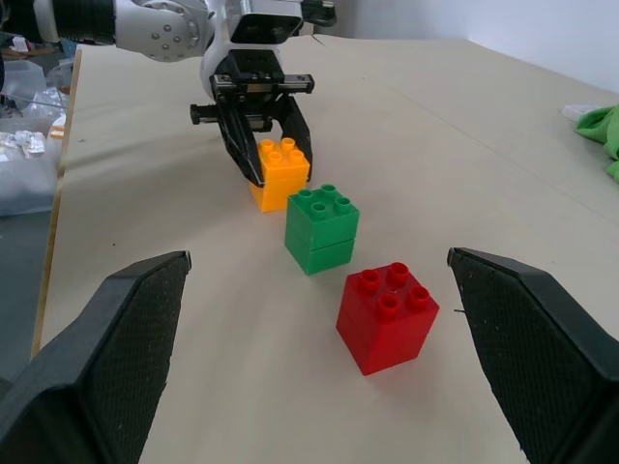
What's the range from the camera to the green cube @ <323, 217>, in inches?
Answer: 8 inches.
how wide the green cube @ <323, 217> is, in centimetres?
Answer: 4 centimetres.
